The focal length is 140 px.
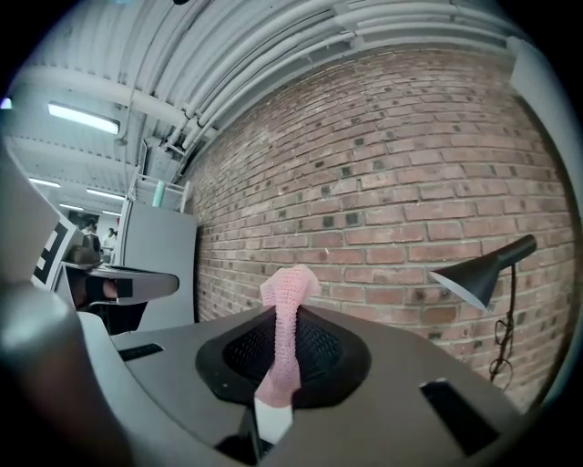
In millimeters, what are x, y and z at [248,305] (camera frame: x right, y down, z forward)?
(-206, 342, 628)

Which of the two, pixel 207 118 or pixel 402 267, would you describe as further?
pixel 207 118

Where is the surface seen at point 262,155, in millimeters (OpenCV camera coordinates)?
(-159, -475, 736)

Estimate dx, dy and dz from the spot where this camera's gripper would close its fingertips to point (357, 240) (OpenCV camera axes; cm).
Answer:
(22.0, -4.0, 30.2)

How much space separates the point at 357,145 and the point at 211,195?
1089mm

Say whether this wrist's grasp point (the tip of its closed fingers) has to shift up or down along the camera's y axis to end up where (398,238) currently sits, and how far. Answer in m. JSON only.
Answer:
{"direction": "up", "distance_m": 0.046}

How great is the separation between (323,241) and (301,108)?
79.3 centimetres

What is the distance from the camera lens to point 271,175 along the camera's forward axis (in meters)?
0.667

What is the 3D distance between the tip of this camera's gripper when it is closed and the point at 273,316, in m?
0.014

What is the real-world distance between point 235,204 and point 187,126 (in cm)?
129.4

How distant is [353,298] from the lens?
1.265ft

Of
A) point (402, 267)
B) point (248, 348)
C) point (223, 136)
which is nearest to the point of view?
point (248, 348)

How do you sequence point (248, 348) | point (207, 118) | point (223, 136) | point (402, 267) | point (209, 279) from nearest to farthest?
point (248, 348) < point (402, 267) < point (209, 279) < point (207, 118) < point (223, 136)

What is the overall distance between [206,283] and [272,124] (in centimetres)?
118.7

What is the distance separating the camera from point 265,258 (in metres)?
0.607

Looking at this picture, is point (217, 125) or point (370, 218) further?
point (217, 125)

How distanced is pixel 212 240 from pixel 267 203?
1.789 ft

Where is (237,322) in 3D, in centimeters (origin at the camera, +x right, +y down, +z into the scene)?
(-3.2, 5.3, 7.3)

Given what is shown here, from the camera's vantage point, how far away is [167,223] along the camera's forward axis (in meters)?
0.761

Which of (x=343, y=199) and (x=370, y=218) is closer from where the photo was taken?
(x=370, y=218)

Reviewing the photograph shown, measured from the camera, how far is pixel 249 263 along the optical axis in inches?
26.03

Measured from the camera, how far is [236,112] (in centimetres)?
106.9

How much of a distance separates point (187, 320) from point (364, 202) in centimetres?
130.8

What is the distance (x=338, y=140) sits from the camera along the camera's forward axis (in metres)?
0.488

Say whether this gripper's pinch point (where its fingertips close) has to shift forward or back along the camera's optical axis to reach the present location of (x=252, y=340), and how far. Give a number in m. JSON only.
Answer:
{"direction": "back", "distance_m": 0.037}

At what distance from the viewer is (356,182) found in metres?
0.433

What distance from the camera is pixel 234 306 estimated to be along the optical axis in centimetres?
68.2
